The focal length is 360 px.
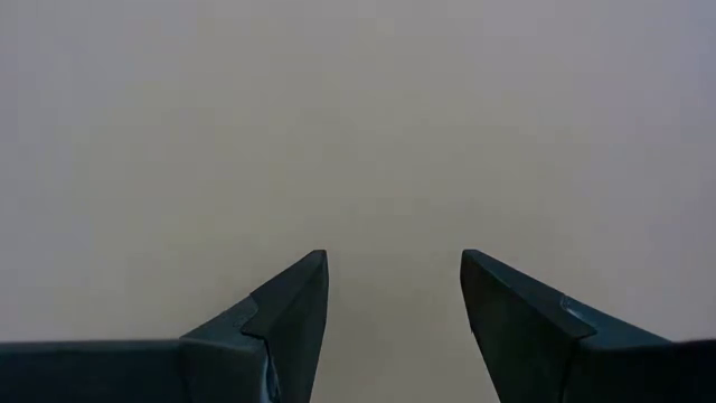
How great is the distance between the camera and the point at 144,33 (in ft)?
0.464

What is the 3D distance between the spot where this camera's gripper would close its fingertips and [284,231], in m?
0.058

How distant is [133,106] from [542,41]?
0.186m

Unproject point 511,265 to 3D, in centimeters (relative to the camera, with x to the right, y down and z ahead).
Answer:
(6.9, 2.8, 16.5)

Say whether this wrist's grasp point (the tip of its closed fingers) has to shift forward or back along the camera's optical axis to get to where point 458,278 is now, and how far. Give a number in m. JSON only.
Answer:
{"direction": "forward", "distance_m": 0.051}

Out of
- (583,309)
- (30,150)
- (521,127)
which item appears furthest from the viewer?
(521,127)

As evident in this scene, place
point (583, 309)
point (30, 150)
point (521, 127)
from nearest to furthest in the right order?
point (583, 309) < point (30, 150) < point (521, 127)

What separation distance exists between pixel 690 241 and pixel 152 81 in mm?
266

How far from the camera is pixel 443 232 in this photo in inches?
6.36

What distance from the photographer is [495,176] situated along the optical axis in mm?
166

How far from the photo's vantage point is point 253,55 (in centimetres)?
15.0

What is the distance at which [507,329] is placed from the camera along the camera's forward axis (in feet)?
0.258

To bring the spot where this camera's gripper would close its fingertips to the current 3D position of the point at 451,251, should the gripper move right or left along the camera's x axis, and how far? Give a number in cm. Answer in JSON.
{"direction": "right", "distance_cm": 3.0}

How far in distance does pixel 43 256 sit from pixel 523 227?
0.197m

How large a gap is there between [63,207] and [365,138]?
12.0cm

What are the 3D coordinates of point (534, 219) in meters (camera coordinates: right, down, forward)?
(0.081, 0.008, 0.169)

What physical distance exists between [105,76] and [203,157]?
0.153ft

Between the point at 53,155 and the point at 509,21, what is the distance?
0.669 ft

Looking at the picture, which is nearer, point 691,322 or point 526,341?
point 526,341

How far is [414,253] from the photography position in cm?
15.9

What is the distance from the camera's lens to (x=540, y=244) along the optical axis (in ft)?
0.554

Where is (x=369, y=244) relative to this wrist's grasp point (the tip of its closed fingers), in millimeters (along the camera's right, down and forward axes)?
(-7, -2, 46)

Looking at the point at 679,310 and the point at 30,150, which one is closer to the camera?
the point at 30,150

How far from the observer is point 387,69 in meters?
0.159

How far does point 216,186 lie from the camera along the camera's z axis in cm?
14.6

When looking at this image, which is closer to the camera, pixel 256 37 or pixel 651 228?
pixel 256 37

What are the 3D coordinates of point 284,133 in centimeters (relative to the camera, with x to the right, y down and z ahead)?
(-3.2, -2.9, 15.1)
